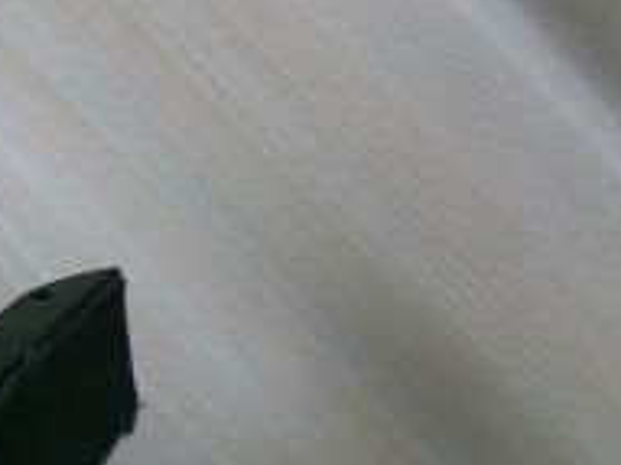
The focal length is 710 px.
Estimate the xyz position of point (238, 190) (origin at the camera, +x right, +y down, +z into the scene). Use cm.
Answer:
(-1.6, -1.0, 16.9)

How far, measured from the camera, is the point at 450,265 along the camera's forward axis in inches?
6.49

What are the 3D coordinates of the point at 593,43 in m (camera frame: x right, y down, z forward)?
(0.068, -0.045, 0.164)

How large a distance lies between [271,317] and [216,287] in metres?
0.015

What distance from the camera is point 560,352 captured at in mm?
163

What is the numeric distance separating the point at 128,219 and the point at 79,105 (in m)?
0.029

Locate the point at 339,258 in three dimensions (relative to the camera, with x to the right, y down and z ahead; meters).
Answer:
(0.007, 0.006, 0.167)

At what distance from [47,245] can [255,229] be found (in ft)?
0.160

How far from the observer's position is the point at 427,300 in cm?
16.5

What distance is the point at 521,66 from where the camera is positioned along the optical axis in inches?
6.49

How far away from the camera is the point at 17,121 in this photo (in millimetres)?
173

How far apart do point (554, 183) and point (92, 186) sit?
109mm

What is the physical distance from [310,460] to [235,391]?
24mm

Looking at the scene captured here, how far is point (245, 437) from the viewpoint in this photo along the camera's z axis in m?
0.167

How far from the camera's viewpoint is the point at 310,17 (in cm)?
16.9

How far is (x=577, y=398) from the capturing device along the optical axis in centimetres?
16.2

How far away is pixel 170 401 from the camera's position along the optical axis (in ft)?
0.553

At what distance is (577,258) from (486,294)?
0.023 metres
